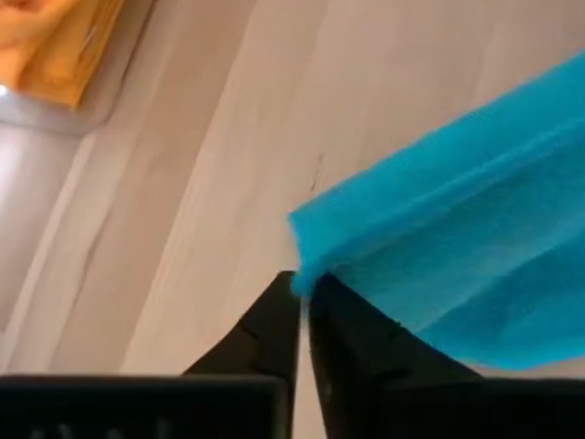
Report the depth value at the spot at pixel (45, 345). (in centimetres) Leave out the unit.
25.5

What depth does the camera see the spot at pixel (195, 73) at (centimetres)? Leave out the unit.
27.0

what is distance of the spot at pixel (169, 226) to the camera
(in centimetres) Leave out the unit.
25.0

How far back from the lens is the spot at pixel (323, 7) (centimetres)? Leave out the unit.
25.3

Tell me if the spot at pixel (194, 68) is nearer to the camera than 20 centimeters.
No.

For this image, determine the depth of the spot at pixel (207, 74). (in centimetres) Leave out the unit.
26.7

